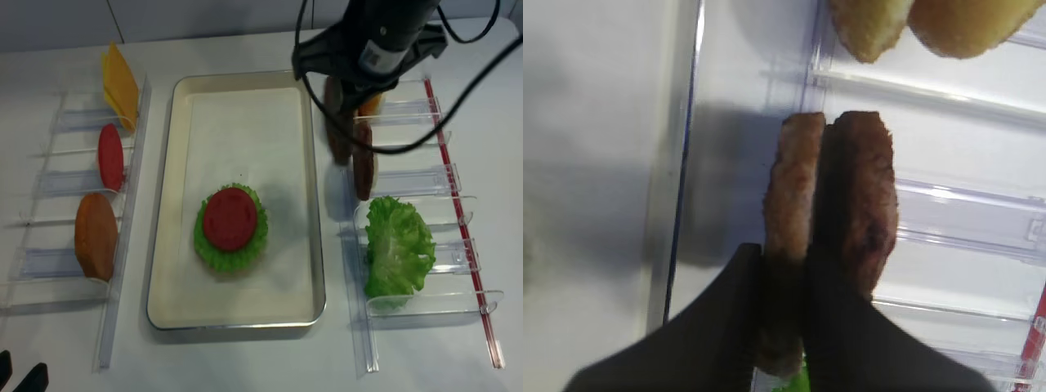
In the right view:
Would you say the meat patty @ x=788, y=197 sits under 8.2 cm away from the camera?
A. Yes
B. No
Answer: B
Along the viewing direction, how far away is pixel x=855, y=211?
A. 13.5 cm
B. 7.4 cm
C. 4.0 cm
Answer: A
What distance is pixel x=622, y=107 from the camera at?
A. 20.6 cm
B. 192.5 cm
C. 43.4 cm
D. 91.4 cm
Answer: A
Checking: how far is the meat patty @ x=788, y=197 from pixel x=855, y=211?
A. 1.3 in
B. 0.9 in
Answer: A
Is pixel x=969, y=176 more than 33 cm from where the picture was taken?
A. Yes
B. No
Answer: B
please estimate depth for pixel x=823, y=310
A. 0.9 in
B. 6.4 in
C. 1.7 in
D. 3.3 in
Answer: D
